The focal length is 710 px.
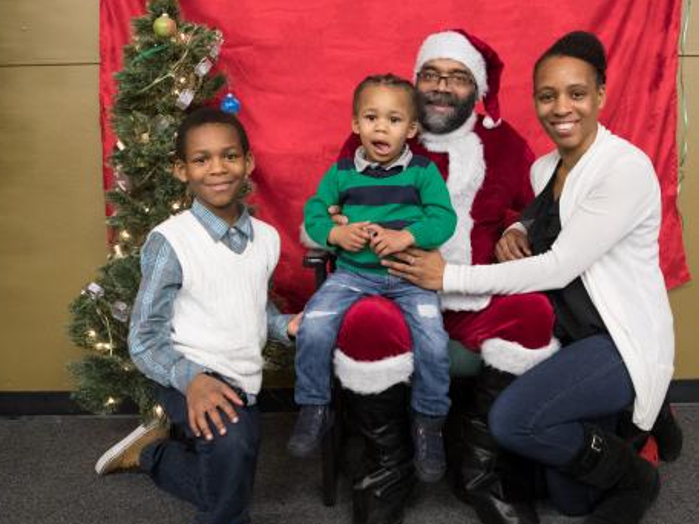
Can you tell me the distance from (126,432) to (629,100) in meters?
2.47

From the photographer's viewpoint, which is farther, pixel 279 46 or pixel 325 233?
pixel 279 46

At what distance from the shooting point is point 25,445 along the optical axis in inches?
112

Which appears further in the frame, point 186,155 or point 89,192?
point 89,192

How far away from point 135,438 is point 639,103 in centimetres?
235

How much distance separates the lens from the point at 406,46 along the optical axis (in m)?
2.87

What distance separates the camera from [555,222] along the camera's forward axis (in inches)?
84.1

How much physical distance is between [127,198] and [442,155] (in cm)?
114

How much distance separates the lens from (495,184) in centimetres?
243

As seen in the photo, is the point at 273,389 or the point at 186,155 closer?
the point at 186,155

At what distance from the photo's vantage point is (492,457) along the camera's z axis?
2.12 m

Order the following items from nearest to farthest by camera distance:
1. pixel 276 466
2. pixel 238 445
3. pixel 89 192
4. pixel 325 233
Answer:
pixel 238 445
pixel 325 233
pixel 276 466
pixel 89 192

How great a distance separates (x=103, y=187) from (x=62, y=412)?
1018 mm

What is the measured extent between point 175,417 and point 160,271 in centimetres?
39

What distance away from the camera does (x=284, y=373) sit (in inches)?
124

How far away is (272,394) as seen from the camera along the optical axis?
315cm

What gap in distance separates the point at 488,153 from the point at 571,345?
75cm

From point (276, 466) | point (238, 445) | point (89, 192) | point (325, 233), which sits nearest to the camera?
point (238, 445)

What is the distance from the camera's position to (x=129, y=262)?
8.24ft

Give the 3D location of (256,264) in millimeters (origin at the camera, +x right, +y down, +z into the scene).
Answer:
(-264, 6, 2044)

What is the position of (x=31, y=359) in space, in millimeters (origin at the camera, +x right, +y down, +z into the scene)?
(-1401, 429, 3214)

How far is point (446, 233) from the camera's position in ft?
7.00

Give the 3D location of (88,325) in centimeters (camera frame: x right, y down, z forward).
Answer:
(-94, 23, 261)
